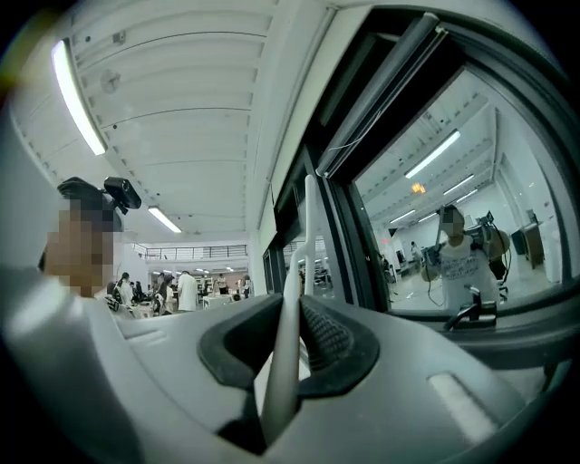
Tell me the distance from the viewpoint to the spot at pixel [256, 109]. 1146mm
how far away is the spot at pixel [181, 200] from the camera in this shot 2115mm
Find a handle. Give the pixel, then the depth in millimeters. [286, 331], 83mm
